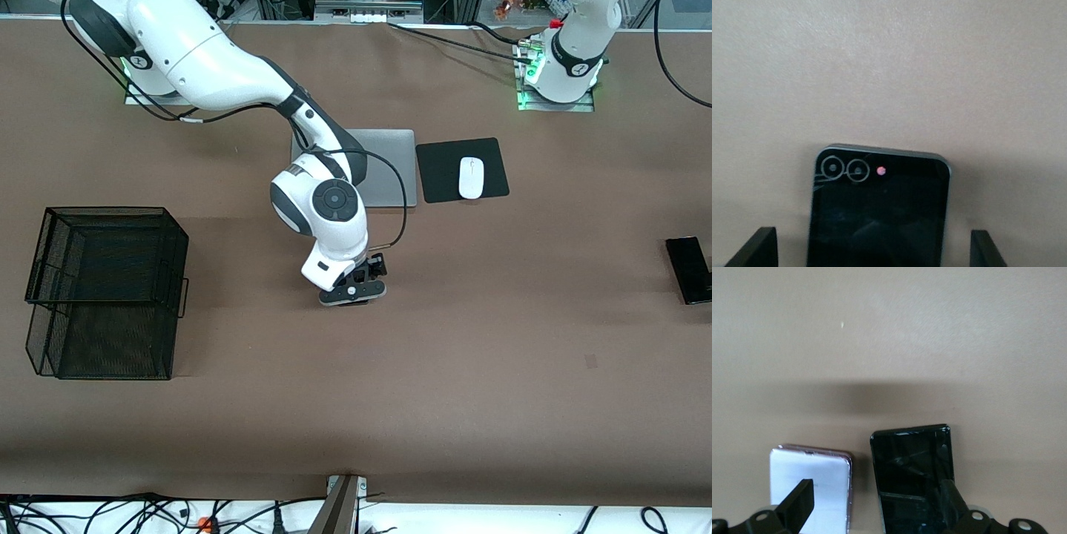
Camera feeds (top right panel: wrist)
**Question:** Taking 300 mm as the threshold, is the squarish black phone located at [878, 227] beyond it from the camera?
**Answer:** no

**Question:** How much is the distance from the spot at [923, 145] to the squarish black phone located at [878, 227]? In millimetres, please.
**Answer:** 51 mm

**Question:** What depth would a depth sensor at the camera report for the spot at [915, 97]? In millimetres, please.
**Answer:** 185 mm

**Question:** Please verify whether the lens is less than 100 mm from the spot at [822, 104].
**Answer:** no

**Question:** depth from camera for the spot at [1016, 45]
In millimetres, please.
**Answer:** 180 mm

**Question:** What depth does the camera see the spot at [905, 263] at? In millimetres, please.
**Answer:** 179 mm

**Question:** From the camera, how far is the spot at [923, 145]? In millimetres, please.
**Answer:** 187 mm

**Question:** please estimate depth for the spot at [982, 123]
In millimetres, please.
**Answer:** 184 mm

